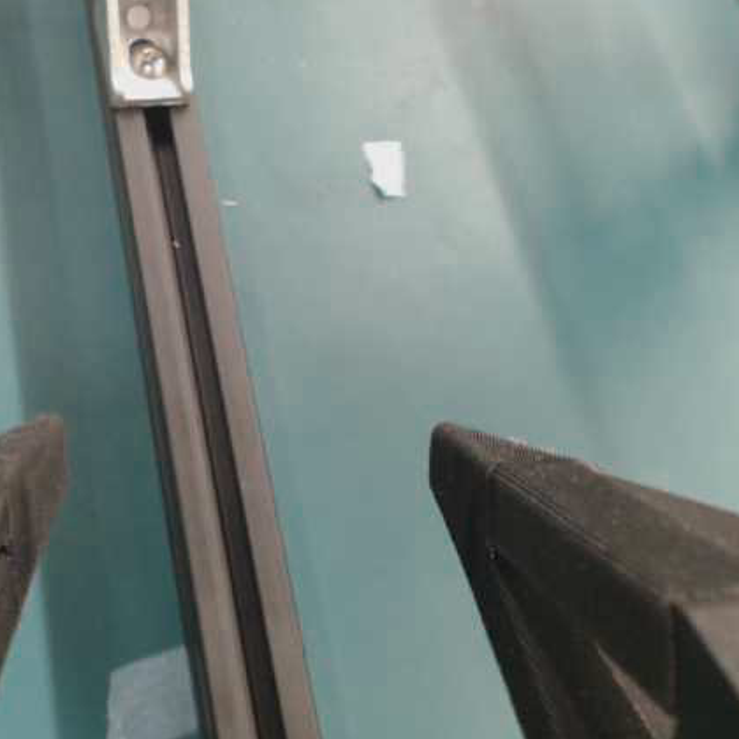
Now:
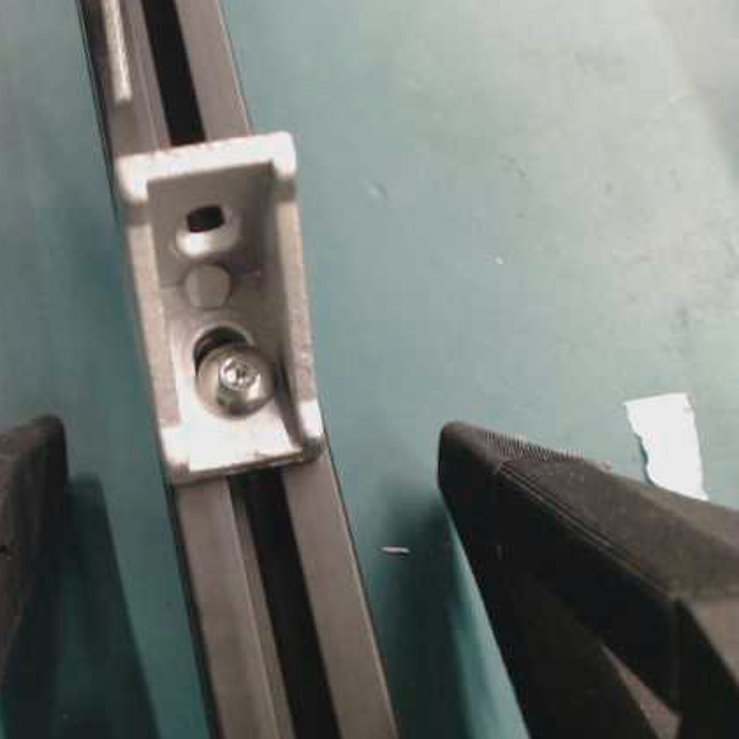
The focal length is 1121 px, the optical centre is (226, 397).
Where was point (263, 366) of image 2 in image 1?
[164, 57]
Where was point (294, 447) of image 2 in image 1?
[178, 94]
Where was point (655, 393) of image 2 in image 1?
[381, 140]
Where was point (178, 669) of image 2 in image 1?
[105, 249]
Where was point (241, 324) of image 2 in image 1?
[154, 37]
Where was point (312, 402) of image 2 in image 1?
[186, 70]
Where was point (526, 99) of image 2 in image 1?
out of view
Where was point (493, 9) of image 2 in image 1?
out of view
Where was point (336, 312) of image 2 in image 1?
[205, 81]
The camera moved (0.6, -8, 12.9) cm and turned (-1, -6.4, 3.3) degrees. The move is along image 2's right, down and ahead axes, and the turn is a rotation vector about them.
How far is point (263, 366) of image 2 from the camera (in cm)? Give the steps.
Same point in image 1: (164, 57)
Lens distortion: small
With the camera's turn undone = (164, 57) rotated by (1, 6.4, -3.3) degrees = (269, 36)
Shift in y = 36 - 366 = -330 px
Pixels from centre = 36 - 397 = -361 px
Depth = (focal length · move down - pixels from centre · move ahead) / shift = (1121 · (-8) - (-361) · 12.9) / (-330) = (-8968 - (-4656.9)) / (-330) = -4311.1 / (-330) = 13.1 cm
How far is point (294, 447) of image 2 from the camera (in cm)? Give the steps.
Same point in image 1: (178, 94)
Lens distortion: small
With the camera's turn undone = (178, 94) rotated by (1, 6.4, -3.3) degrees = (285, 72)
Shift in y = 72 - 447 = -375 px
Pixels from centre = 72 - 397 = -325 px
Depth = (focal length · move down - pixels from centre · move ahead) / shift = (1121 · (-8) - (-325) · 12.9) / (-375) = (-8968 - (-4192.5)) / (-375) = -4775.5 / (-375) = 12.7 cm
